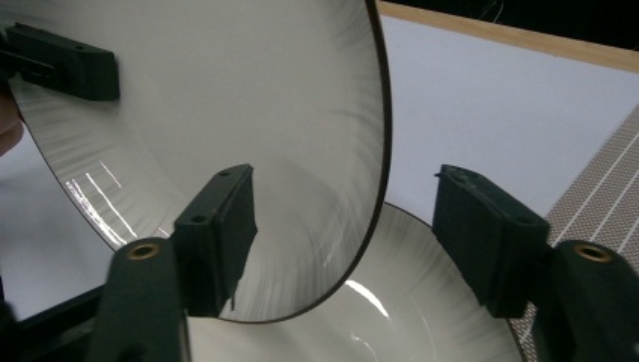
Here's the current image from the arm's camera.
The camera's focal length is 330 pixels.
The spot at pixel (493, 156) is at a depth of 24.5 cm.
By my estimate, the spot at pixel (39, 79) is 14.4 cm from the camera.
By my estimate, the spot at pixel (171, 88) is 14.3 cm from the camera.
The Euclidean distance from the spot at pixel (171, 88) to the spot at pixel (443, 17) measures 44.8 cm.
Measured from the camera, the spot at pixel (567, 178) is 22.1 cm away.
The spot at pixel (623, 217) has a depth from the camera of 19.4 cm.
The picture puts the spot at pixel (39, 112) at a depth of 15.6 cm.
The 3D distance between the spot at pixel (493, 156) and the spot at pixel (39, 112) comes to 28.0 cm.
